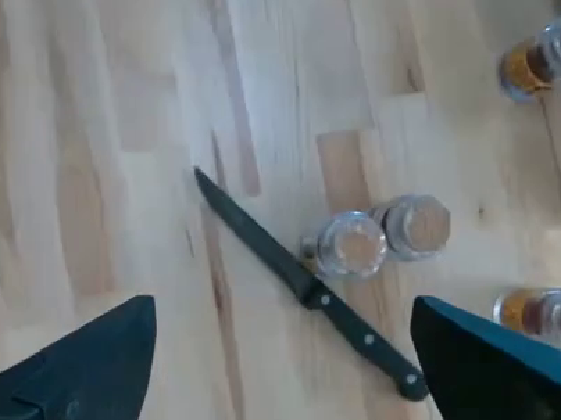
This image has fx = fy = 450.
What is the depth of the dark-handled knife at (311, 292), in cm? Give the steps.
True size ≈ 19.8 cm
Opposite edges: (203, 193), (424, 395)
Size in pixels = √((424 - 203)² + (395 - 193)²) = 299 px
Distance = focal length × true size / size in pixels = 450 × 19.8 / 299 = 29.8 cm
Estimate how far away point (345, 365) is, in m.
0.302
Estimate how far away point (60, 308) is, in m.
0.283
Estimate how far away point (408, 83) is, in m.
0.318
